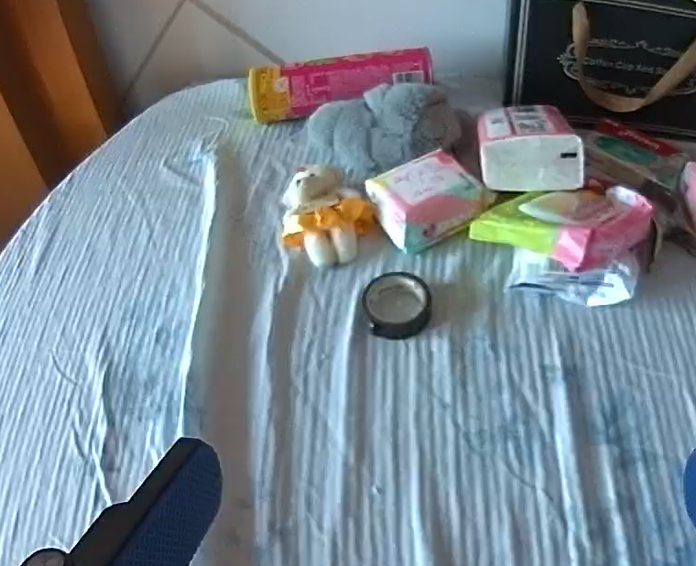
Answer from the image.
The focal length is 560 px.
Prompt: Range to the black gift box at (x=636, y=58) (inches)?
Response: approximately 19.7 in

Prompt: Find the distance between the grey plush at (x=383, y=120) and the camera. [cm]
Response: approximately 54.0 cm

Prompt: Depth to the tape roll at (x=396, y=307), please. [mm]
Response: approximately 462 mm

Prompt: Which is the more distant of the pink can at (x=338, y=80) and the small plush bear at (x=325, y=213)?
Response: the pink can

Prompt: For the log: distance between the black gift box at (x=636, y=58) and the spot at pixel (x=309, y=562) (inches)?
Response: approximately 21.7 in

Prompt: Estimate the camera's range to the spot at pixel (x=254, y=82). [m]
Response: approximately 0.604 m

